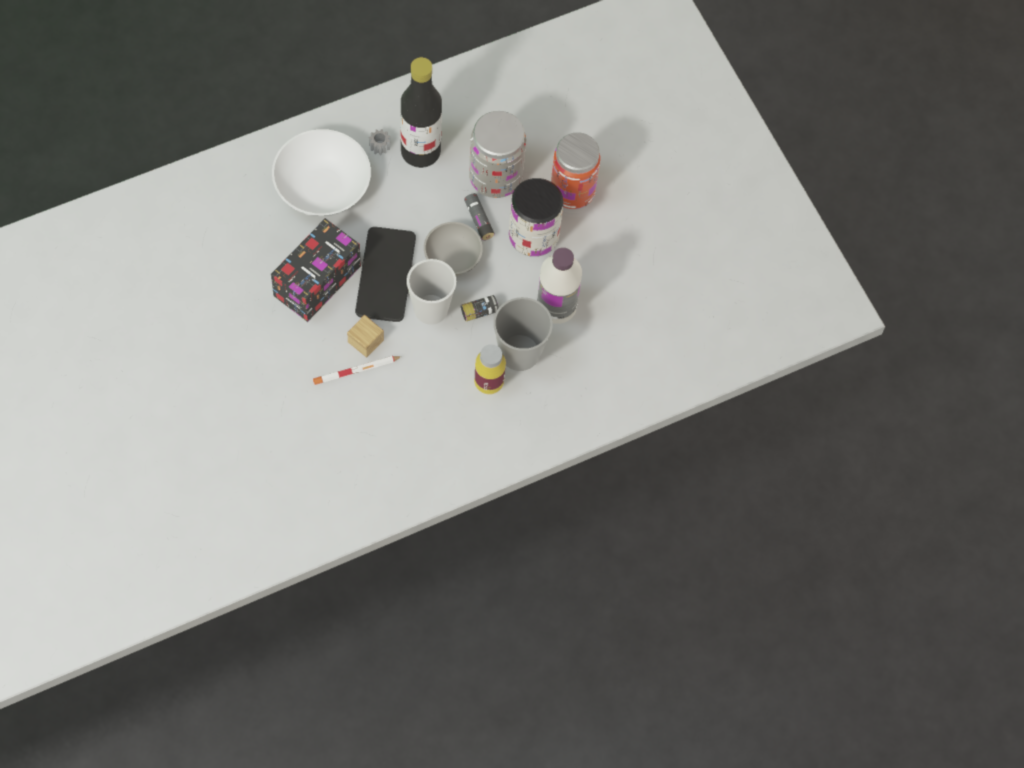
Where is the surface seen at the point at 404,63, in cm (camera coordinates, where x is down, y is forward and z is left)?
(-61.0, 423.8, 20.5)

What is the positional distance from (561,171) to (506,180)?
90 millimetres

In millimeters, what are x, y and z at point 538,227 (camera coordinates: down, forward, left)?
(-222, 3164, -38)

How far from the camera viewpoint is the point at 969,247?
4.13 meters

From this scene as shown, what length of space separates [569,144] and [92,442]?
31.33 inches

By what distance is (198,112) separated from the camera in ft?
13.70

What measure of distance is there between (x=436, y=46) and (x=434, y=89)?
1.12 metres

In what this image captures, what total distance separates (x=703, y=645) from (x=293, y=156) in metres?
1.14

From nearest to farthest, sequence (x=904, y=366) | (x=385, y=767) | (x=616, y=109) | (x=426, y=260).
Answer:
(x=426, y=260)
(x=616, y=109)
(x=385, y=767)
(x=904, y=366)

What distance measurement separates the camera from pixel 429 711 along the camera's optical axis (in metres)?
3.72

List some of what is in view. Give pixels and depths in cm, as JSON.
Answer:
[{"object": "can", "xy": [535, 217], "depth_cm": 315.2}, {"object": "cup", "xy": [431, 290], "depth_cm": 320.3}]

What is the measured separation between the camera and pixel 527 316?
10.335 feet

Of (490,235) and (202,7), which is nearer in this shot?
(490,235)

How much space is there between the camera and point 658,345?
3200mm

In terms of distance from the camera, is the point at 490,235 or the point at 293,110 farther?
the point at 293,110

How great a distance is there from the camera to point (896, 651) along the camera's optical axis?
12.467 ft

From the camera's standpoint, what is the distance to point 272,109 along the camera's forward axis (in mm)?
4185

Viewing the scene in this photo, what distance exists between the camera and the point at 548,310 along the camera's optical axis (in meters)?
3.18
